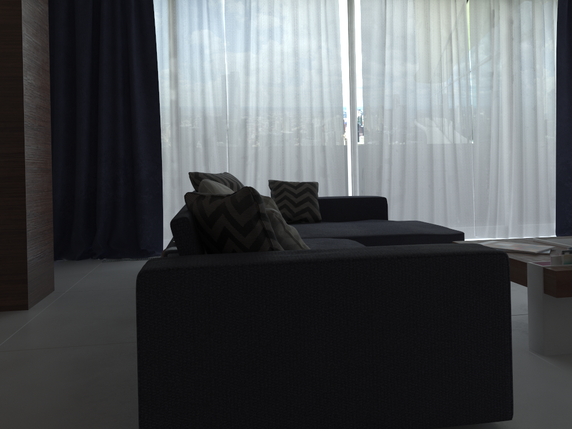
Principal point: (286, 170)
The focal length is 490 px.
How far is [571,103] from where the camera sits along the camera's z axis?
5.01 metres

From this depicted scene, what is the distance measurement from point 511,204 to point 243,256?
14.3 feet

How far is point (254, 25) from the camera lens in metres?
4.63

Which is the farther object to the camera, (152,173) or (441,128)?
(441,128)

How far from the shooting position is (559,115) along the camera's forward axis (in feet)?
16.4

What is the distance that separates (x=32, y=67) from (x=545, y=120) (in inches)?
182

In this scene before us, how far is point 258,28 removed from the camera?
4.62m

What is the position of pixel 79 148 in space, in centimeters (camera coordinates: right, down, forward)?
(-179, -19, 427)

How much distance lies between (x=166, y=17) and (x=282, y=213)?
217cm

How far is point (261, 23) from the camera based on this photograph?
15.3ft

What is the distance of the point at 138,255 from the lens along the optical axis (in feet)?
14.3

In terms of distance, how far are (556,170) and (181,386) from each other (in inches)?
191

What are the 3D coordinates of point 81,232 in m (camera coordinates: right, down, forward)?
(-1.78, 0.53, 4.28)

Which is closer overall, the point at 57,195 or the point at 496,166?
the point at 57,195

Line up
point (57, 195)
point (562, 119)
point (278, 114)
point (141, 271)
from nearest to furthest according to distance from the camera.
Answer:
point (141, 271) < point (57, 195) < point (278, 114) < point (562, 119)

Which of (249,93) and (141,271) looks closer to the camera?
(141,271)

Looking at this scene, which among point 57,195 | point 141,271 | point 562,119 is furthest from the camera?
point 562,119

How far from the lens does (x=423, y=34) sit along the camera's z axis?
4.80m

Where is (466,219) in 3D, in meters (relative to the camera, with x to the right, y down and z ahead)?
(1.78, 0.48, 4.87)

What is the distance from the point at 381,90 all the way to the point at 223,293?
12.3 feet

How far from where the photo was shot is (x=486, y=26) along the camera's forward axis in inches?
193

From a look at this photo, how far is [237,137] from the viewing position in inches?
182

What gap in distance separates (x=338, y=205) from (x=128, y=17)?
247 centimetres
